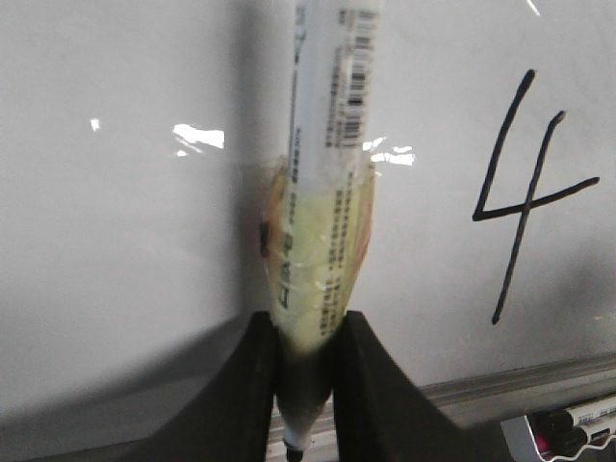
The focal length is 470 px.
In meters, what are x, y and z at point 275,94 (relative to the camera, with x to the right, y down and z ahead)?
(-0.007, -0.025, 0.103)

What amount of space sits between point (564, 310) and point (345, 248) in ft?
0.446

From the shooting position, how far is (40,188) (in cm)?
8.9

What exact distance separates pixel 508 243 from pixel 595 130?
49 mm

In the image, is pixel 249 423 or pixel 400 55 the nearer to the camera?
pixel 249 423

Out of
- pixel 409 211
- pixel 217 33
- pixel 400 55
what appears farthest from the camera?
pixel 409 211

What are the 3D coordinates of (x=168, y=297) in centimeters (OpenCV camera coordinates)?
(-3.1, 1.9, 10.6)

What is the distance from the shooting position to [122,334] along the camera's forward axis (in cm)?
10.5

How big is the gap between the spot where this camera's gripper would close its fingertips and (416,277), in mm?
48

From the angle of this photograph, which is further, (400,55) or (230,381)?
(400,55)

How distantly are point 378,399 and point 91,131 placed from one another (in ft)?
0.230

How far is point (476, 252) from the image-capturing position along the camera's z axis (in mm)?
156

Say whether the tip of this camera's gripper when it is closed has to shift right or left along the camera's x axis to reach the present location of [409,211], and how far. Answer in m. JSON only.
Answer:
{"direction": "right", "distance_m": 0.030}

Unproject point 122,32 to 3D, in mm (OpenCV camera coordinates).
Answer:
(-34, -32, 87)

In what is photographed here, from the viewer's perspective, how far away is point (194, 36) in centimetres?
9.2

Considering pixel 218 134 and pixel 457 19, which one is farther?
pixel 457 19

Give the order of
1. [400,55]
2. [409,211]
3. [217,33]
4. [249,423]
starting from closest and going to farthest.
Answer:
[249,423] < [217,33] < [400,55] < [409,211]

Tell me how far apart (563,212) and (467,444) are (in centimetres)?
12.8

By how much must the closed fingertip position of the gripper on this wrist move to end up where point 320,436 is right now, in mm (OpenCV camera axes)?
(4, 32, 21)

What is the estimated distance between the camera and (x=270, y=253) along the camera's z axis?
0.099 meters

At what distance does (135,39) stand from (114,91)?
10 mm

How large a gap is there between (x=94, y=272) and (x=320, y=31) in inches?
2.56

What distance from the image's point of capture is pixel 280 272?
97 mm

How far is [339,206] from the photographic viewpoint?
0.091 metres

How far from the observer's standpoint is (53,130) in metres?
0.087

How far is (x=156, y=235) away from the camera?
3.96 inches

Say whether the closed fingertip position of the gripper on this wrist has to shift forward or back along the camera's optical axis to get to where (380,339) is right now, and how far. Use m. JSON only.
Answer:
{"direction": "forward", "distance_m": 0.032}
